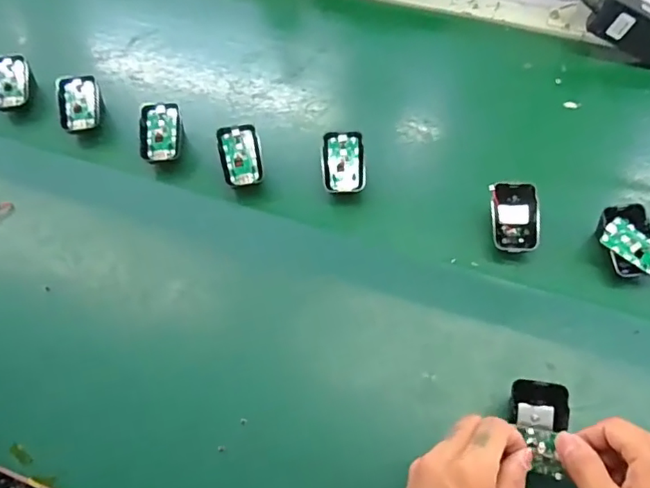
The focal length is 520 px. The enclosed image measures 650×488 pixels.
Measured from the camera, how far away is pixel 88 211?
1.916 ft

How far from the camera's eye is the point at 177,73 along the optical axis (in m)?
0.697

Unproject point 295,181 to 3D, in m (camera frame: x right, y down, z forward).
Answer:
(-0.029, -0.066, 0.570)

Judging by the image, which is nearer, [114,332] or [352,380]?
[352,380]

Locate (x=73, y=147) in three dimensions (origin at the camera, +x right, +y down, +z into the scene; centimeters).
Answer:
(-28.6, -10.9, 64.5)

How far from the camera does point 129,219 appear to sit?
574mm

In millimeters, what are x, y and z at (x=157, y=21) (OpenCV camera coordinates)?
(-228, -305, 770)

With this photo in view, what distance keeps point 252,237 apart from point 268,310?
90mm

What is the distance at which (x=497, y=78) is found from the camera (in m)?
0.653

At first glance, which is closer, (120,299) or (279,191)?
(120,299)

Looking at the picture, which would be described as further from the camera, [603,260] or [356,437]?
[603,260]

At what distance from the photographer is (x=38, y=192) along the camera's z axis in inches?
23.83

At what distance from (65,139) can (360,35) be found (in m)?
0.389

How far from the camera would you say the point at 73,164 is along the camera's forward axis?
62.8 cm

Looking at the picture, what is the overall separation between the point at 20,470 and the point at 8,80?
0.462 m

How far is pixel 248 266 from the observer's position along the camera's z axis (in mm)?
530

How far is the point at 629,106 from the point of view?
1.980ft

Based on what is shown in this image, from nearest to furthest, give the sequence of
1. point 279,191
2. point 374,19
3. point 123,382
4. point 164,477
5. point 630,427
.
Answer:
point 630,427
point 164,477
point 123,382
point 279,191
point 374,19

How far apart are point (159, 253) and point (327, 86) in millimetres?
293

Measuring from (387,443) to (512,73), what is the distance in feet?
1.591

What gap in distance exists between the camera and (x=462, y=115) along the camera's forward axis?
0.627 metres

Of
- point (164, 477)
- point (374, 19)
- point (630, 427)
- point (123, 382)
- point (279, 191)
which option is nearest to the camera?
point (630, 427)

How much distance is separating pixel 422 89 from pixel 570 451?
46.7cm
